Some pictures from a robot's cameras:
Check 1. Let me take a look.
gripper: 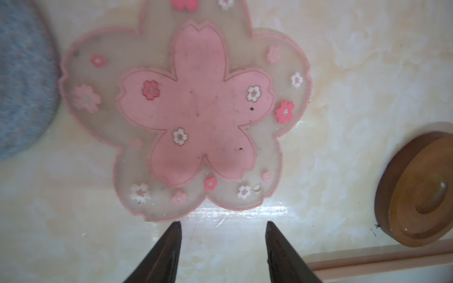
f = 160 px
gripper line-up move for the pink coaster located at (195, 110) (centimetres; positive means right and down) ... (-2, -6)
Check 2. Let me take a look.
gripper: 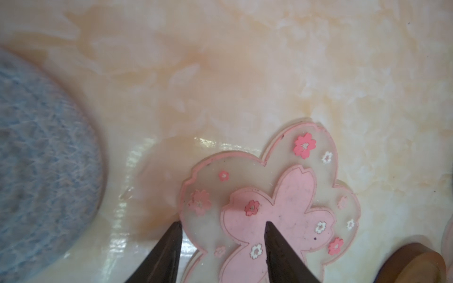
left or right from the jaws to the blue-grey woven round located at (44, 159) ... left
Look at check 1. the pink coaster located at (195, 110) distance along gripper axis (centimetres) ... 4
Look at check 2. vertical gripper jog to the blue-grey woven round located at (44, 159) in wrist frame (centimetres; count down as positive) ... -5
